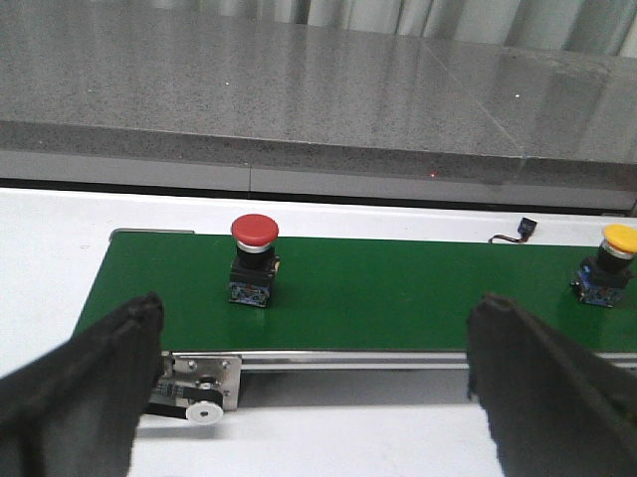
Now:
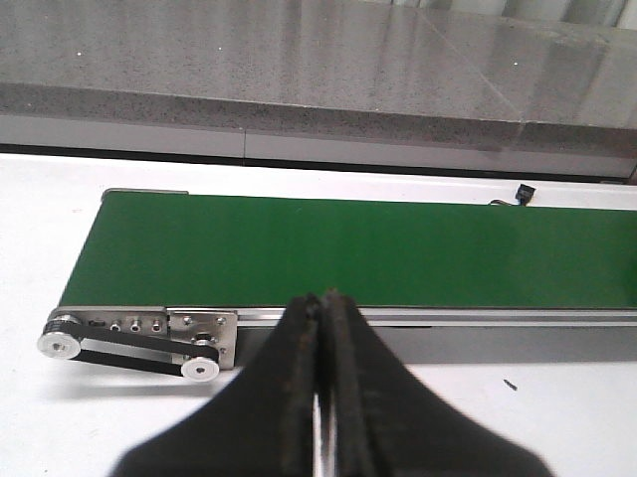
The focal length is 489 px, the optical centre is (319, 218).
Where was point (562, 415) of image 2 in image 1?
hidden
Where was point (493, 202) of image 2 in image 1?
[495, 237]
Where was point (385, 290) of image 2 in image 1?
[387, 333]
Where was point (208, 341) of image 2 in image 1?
[212, 384]
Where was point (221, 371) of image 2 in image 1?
[225, 412]
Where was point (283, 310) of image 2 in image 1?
[285, 353]
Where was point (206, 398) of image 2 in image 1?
[210, 442]
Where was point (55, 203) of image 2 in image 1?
[64, 239]
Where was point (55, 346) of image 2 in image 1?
hidden
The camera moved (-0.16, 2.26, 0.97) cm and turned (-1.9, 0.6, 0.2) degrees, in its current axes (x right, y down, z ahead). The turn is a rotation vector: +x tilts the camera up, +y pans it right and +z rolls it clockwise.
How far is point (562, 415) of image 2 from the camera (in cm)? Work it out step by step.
Same point in image 1: hidden, so can't triangulate
Estimated depth ≈ 41.4 cm
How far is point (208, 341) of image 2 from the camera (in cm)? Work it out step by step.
Same point in image 1: (212, 384)
Lens distortion: small
Without the rotation = (212, 384) rotated by (1.9, -0.6, -0.2) degrees = (208, 367)
Disparity in y = 367 − 341 = 26 px
Pixels from centre = 367 − 218 = 149 px
Depth = (focal length × move down − pixels from centre × move ahead) / disparity = (489 × 2.26 − 149 × 0.97) / 26 = (1105.14 − 144.53) / 26 = 960.61 / 26 = 36.9 cm
